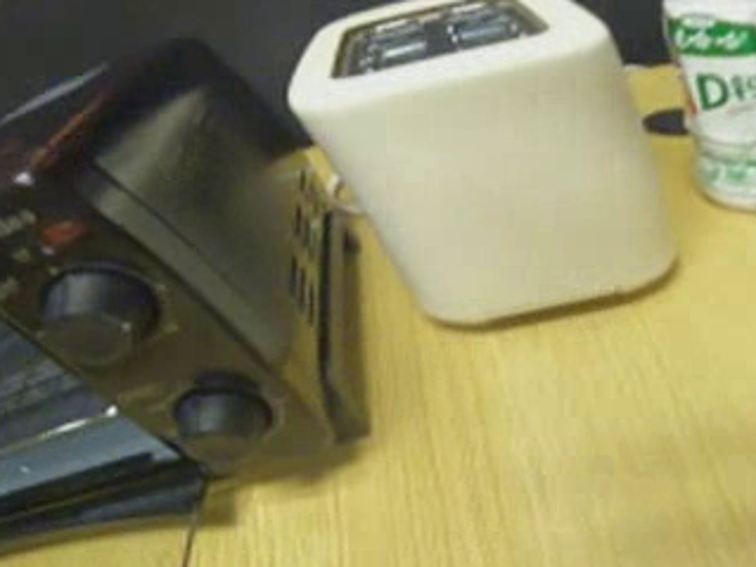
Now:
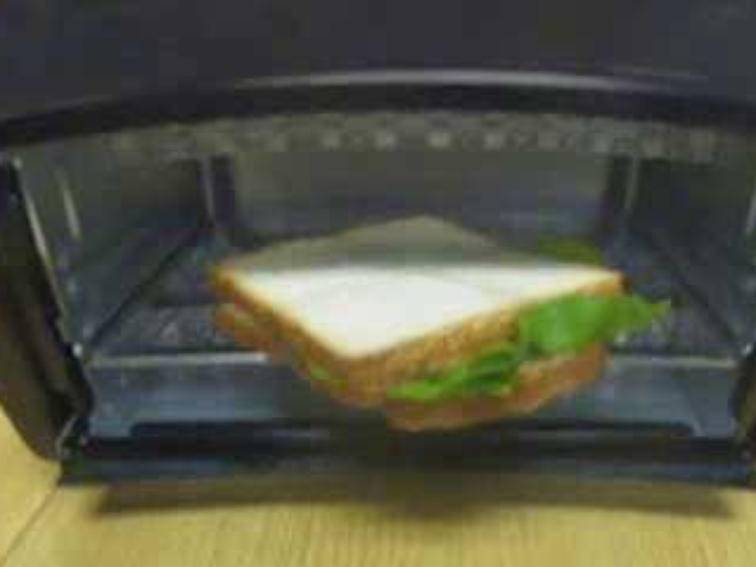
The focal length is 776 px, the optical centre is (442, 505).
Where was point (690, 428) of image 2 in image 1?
[150, 456]
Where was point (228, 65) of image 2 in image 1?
out of view
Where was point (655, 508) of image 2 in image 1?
[170, 517]
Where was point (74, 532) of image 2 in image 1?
out of view
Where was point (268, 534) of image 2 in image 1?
out of view
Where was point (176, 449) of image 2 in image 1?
out of view
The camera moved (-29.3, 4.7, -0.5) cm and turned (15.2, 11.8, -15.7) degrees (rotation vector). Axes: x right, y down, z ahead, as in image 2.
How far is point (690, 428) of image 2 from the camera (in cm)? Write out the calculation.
In image 1: (150, 456)
Lens distortion: too large to triangulate
Depth ≈ 29.6 cm
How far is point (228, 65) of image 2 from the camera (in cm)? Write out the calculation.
In image 1: out of view, so can't triangulate
Depth ≈ 56.6 cm
